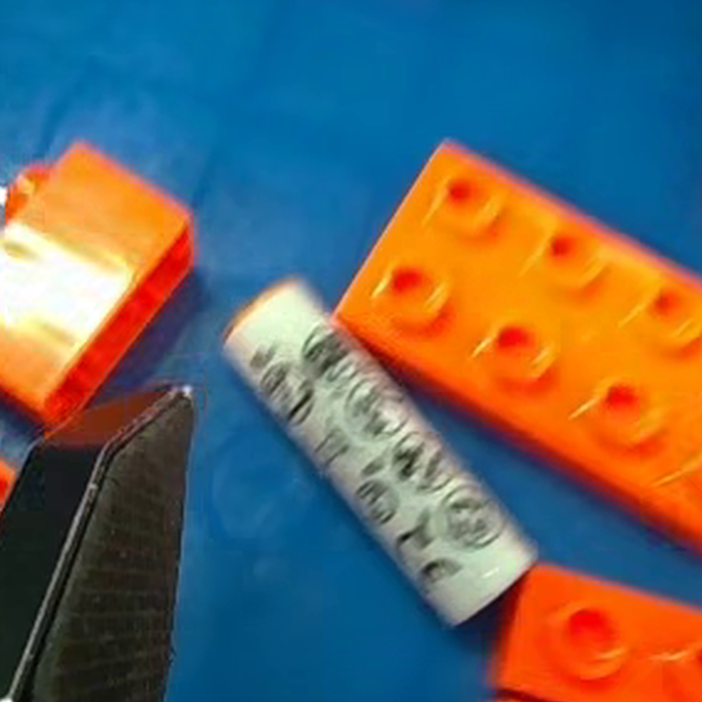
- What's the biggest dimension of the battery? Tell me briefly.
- Looks like 0.047 m.
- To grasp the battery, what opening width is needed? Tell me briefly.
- About 0.014 m across.
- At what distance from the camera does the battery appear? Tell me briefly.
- About 0.121 m.
